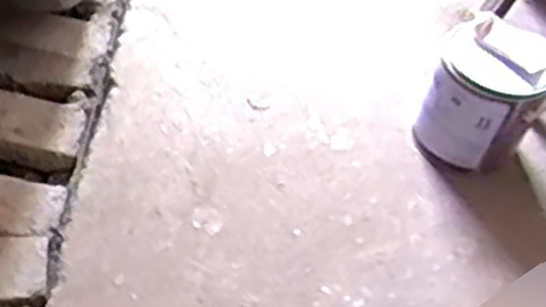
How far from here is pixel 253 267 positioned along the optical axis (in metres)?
1.085

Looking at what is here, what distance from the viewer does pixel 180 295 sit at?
3.377 ft

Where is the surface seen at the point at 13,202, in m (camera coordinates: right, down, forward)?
(-0.364, 0.069, 1.148)

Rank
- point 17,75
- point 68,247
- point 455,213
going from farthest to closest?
point 17,75 → point 455,213 → point 68,247

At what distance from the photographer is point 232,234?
111.2 centimetres

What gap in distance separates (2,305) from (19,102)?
0.396 meters

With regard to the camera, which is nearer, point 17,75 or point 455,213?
point 455,213

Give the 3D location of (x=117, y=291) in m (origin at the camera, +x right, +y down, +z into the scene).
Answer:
(-0.191, 0.170, 1.015)

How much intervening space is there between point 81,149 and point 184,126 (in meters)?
0.157

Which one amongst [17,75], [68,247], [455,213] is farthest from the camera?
[17,75]

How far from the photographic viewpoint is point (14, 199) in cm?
115.4

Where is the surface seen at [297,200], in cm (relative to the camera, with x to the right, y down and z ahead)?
(3.3, 6.6, 118.3)

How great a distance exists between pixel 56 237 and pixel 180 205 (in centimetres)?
17.3

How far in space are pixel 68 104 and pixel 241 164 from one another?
31.8 cm

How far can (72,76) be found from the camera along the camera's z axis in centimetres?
135.4

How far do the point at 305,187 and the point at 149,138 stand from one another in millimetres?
234

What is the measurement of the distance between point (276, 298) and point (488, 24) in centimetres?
48.4

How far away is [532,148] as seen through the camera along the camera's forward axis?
132.9 centimetres

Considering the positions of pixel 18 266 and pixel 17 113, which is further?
pixel 17 113

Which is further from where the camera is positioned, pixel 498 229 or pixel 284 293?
pixel 498 229

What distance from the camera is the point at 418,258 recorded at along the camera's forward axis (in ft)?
3.733

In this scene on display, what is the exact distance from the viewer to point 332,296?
3.517 ft

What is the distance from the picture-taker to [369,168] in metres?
1.229
